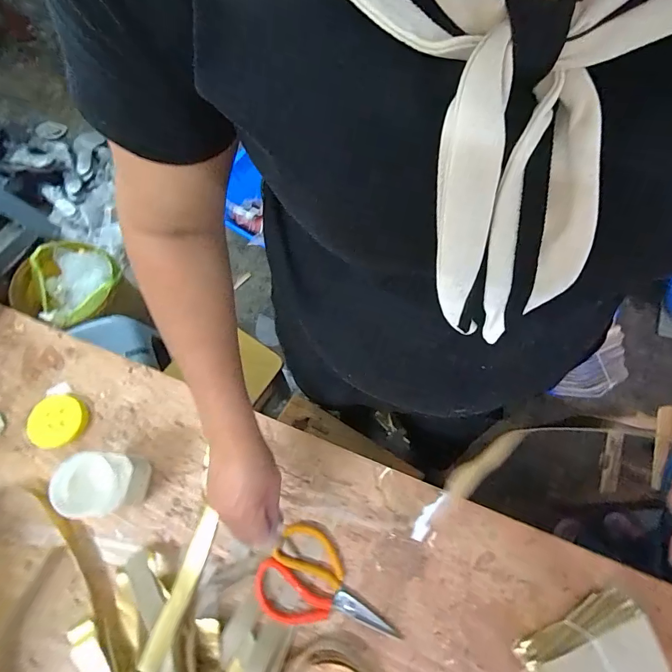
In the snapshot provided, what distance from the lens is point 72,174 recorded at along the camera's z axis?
149.4 centimetres

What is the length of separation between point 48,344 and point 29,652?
1.292 feet

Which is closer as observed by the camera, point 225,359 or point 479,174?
point 479,174

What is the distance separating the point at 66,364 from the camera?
623 millimetres

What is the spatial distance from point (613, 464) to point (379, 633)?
93.0 centimetres

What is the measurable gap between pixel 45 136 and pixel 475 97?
6.821 ft

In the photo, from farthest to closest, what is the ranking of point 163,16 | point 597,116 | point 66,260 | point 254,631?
point 66,260, point 254,631, point 163,16, point 597,116

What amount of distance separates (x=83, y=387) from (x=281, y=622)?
0.428m

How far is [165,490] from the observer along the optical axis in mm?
571

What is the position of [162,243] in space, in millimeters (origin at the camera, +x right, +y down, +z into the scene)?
(-149, -81, 340)

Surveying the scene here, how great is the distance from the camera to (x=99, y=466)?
49.9cm

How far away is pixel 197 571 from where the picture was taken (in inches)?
21.15

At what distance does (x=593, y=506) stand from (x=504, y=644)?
0.885 metres

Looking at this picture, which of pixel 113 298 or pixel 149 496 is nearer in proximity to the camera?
pixel 149 496

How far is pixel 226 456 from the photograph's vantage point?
412 mm

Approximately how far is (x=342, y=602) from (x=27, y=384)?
549mm

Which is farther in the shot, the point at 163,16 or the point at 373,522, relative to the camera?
the point at 373,522

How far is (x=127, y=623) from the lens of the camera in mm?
517

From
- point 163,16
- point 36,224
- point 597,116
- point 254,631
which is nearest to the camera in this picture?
point 597,116

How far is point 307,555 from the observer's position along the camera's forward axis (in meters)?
0.540

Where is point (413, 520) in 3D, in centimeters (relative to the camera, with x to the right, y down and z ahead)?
(11.0, 25.3, 55.6)

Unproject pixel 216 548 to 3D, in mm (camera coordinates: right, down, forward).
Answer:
(-155, 278, 544)

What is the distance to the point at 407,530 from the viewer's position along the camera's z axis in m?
0.554
